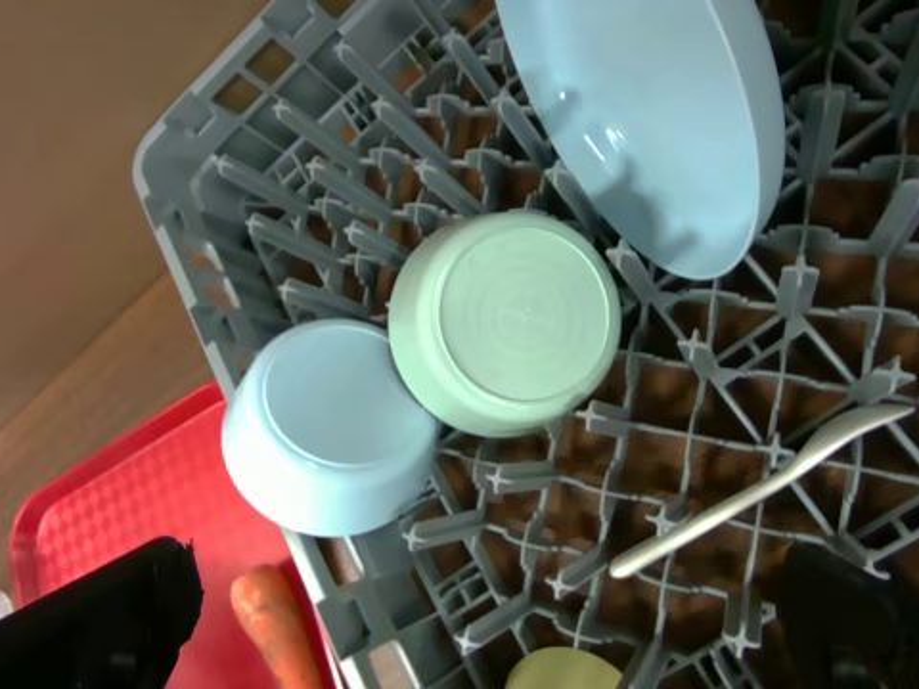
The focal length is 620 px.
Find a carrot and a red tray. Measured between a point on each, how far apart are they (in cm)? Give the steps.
Carrot: pixel (263, 600), depth ≈ 39.4 cm
Red tray: pixel (152, 488), depth ≈ 49.5 cm
Offset across the image ≈ 13.4 cm
Depth offset = 49.5 − 39.4 = 10.1 cm
Straight-line distance = √(offset across the image² + depth offset²) = √(13.4² + 10.1²) = 16.8 cm
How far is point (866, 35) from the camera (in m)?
0.32
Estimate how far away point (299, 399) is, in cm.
30.1
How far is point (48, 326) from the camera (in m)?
0.52
